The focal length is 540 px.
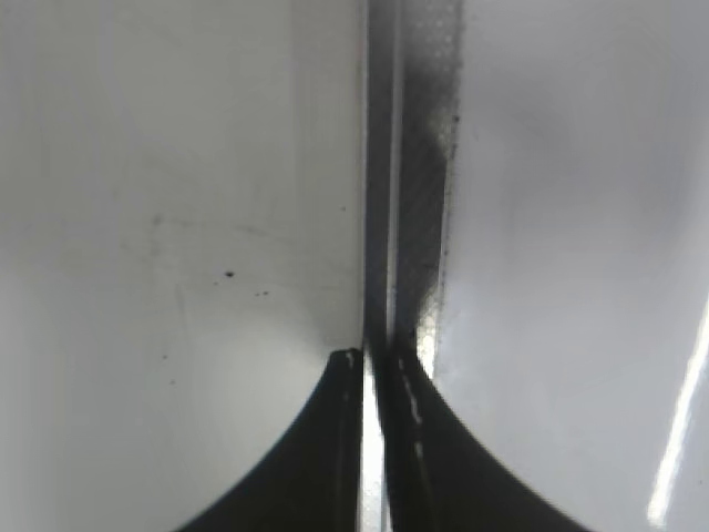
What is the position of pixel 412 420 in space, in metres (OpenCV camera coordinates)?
(0.009, 0.028, 0.088)

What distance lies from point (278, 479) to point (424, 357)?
4.9 centimetres

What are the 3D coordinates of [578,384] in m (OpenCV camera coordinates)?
(0.048, 0.029, 0.119)

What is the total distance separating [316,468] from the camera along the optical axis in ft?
0.247

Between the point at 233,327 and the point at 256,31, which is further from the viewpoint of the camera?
the point at 233,327

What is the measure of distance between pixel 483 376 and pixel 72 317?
0.086 metres

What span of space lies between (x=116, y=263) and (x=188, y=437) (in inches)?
1.76

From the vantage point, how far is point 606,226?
4.08 inches

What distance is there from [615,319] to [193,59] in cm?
9.5

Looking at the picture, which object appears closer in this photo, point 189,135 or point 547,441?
point 189,135

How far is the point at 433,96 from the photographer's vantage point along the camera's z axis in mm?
94

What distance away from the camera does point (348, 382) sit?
100 millimetres

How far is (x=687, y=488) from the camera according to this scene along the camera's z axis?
0.132 meters

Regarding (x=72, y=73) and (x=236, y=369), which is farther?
(x=236, y=369)

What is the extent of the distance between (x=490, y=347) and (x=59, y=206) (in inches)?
3.50

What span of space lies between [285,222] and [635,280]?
70 millimetres

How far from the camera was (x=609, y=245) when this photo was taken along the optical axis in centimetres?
10.5

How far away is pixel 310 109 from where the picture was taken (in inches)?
3.74

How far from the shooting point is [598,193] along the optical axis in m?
0.101

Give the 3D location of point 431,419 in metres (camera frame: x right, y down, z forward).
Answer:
(0.012, 0.028, 0.088)

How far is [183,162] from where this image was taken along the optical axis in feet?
0.329
